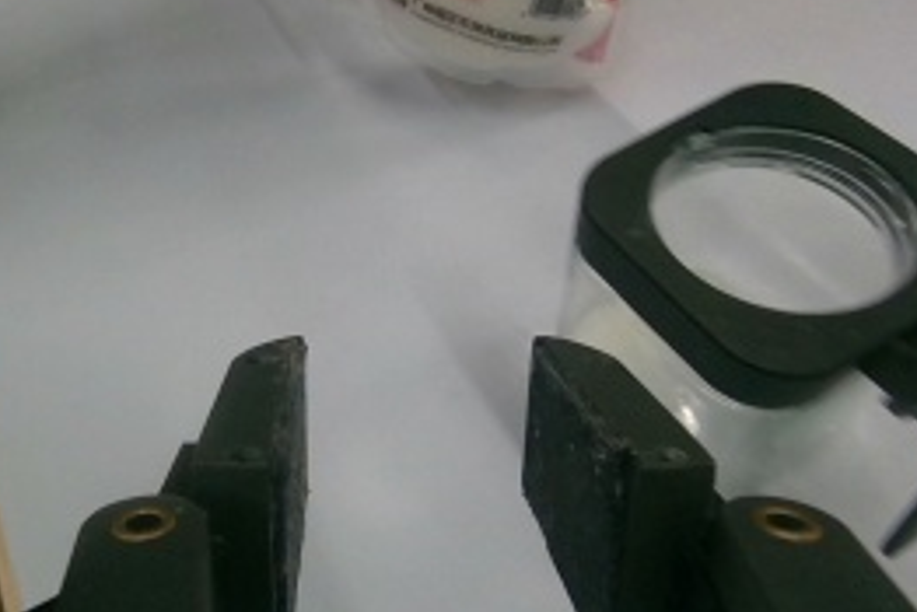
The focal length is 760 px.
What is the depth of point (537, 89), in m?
0.32
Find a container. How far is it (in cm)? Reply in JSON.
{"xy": [785, 239], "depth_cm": 26.6}
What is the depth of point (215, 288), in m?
0.29
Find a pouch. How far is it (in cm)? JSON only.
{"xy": [484, 1], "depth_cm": 28.4}
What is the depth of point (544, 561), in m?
0.22
